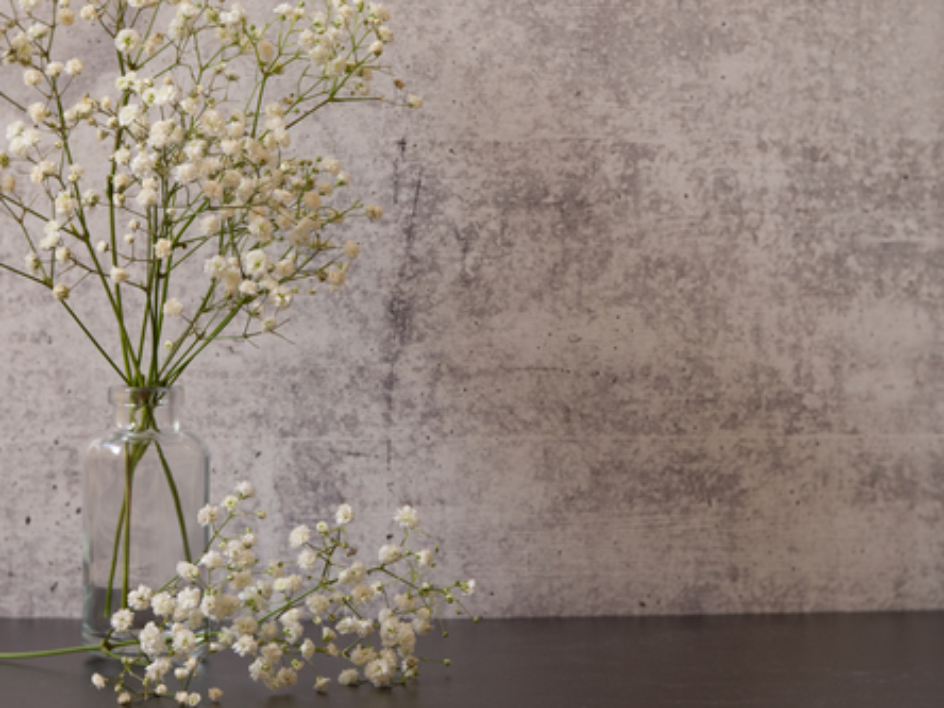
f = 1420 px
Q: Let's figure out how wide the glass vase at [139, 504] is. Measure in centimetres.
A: 6.7 cm
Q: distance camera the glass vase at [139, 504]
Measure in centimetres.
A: 76.2 cm
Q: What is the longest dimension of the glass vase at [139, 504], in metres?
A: 0.140 m
